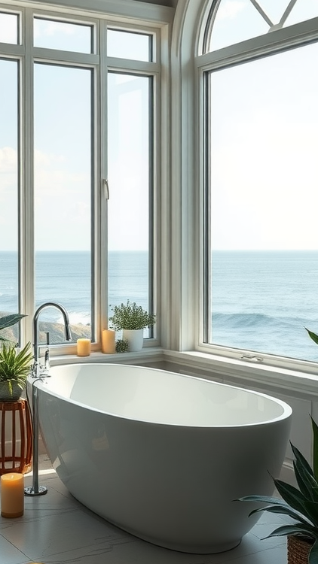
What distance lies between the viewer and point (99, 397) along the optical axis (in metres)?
4.13

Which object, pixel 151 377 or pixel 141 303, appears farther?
pixel 141 303

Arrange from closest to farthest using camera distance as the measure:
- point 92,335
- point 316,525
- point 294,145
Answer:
point 316,525
point 294,145
point 92,335

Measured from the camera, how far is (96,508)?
3.33 m

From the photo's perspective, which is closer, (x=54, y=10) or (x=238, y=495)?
(x=238, y=495)

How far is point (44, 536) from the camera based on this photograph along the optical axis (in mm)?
3194

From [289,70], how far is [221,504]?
2.34 meters

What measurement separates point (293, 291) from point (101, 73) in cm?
182

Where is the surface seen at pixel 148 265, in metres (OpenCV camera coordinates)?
(-0.07, -0.11, 4.91)

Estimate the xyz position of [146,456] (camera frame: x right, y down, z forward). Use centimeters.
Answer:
(-5, 67, 288)

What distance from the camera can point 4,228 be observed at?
435cm

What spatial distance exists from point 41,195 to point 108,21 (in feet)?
3.87

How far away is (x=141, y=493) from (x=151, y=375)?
1159 millimetres

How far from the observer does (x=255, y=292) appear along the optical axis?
430 centimetres

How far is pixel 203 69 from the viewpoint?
466cm

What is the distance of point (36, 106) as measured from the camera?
442cm

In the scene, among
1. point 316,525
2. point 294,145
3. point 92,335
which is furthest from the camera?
point 92,335

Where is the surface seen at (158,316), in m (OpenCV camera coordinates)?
(0.00, 0.23, 4.91)

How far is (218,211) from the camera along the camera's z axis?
4.61 m

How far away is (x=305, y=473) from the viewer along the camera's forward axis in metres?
2.61

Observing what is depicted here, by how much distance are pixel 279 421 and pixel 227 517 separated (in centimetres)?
42

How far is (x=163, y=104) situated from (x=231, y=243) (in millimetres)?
1067

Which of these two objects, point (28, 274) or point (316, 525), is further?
point (28, 274)
